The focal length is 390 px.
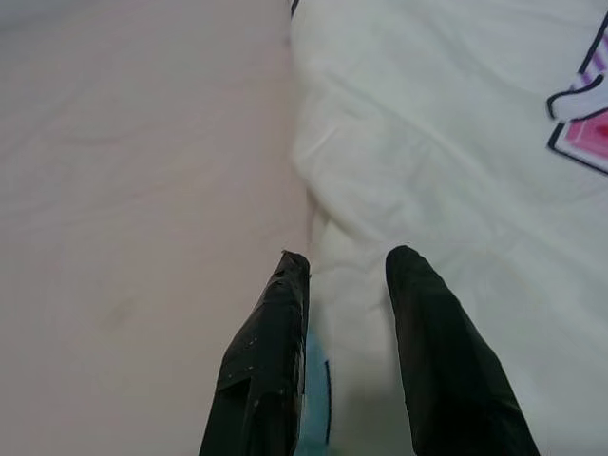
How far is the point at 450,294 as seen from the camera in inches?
3.15

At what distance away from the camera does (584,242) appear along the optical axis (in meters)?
0.162

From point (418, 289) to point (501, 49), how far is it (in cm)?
18.2

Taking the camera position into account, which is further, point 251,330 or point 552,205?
point 552,205

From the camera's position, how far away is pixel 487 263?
16.6 centimetres

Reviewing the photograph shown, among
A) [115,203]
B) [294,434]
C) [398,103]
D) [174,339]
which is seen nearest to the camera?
[294,434]

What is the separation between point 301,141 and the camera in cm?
21.2

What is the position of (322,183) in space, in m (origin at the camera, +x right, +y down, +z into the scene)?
(0.008, -0.022, 0.191)

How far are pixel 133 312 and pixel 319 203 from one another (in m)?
0.207

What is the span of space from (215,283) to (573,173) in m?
0.244

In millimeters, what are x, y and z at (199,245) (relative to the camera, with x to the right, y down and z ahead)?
(-91, 15, 333)

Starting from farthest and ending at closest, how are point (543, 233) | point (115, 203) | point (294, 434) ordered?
point (115, 203) → point (543, 233) → point (294, 434)

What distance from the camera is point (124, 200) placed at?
0.398 meters

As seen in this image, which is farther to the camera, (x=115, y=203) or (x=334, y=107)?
(x=115, y=203)

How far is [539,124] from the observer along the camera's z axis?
188mm

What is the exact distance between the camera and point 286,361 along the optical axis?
0.066m

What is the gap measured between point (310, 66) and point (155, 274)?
0.700ft

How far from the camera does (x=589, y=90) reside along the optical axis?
0.190 m

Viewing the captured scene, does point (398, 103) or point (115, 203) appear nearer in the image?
point (398, 103)

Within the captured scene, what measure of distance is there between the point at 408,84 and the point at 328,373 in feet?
0.521

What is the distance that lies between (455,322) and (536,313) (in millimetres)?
102

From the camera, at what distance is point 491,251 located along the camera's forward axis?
168 millimetres

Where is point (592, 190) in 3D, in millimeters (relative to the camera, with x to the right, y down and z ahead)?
(128, -17, 171)
